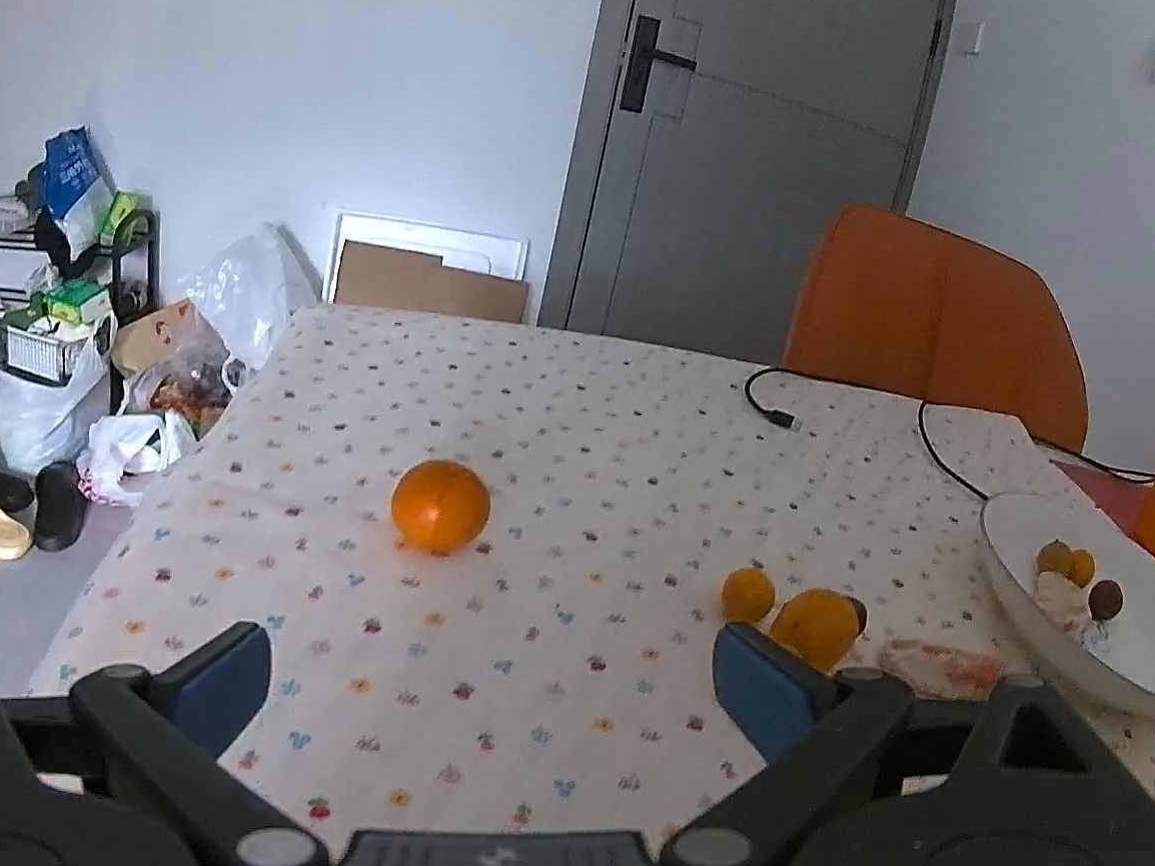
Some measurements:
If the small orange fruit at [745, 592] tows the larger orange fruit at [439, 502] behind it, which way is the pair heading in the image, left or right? right
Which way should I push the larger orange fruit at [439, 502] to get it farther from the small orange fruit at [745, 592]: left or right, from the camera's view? left
